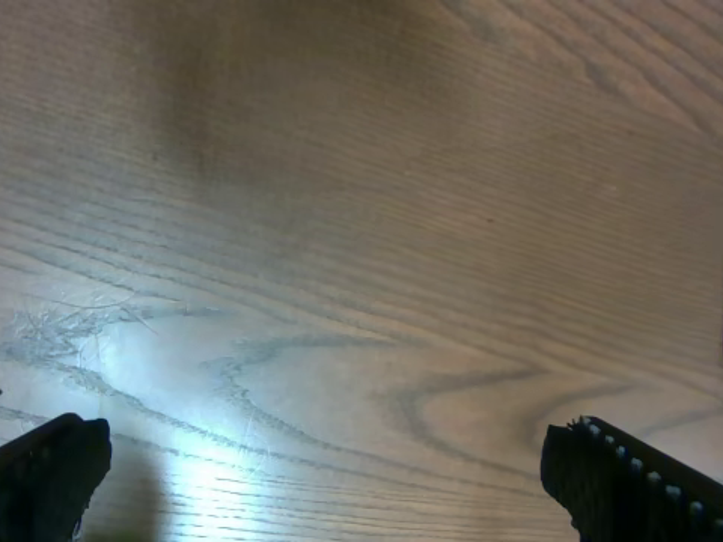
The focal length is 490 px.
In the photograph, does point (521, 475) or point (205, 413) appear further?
point (521, 475)

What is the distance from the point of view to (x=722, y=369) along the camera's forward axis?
1.284 feet

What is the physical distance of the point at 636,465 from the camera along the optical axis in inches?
3.04

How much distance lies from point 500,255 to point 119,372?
230 millimetres

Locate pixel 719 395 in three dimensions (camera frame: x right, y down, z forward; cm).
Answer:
(27.8, 9.7, 39.7)

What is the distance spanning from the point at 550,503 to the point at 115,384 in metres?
0.312

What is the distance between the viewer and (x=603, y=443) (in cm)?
8.6

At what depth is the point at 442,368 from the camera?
0.311m

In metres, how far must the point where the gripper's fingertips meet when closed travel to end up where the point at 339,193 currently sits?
0.190

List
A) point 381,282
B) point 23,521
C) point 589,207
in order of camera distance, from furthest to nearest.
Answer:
point 589,207 > point 381,282 > point 23,521

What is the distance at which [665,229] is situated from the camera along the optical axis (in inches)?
13.61

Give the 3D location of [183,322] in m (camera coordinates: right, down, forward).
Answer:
(-0.095, 0.028, 0.255)

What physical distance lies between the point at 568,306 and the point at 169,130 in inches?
10.54

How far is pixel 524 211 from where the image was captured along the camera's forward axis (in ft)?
1.010

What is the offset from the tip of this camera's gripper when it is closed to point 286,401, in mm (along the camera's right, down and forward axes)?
(-37, 42, 188)

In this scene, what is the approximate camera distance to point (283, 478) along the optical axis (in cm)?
29.2

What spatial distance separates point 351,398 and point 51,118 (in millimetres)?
217

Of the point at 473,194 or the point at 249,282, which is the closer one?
the point at 249,282

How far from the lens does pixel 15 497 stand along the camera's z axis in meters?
0.070

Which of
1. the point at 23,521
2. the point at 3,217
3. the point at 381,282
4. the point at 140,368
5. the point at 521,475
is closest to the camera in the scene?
the point at 23,521

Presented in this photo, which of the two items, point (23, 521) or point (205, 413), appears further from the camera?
point (205, 413)

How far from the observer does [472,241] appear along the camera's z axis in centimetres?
30.0

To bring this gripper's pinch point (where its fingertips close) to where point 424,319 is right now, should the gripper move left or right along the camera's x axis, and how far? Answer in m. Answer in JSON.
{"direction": "right", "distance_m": 0.045}

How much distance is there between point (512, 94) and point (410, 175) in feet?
0.256

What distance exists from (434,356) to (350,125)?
5.81 inches

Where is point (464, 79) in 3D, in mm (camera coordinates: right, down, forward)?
(58, -108, 279)

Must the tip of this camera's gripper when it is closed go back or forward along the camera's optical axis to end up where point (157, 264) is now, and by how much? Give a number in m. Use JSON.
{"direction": "forward", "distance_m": 0.150}
